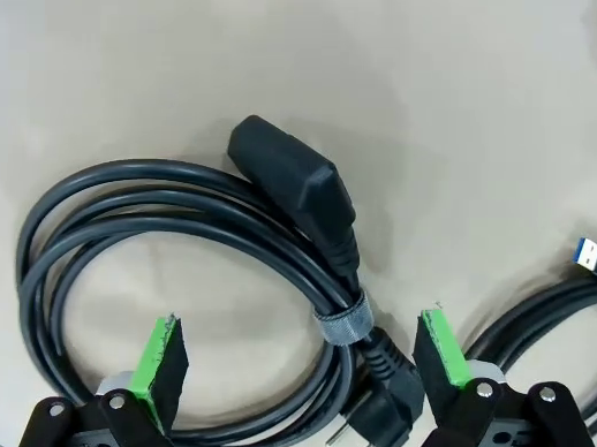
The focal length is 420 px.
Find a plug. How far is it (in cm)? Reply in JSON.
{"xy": [296, 176], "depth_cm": 10.9}
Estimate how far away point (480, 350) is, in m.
0.18
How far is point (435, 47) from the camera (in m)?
0.13
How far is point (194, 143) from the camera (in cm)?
14.0
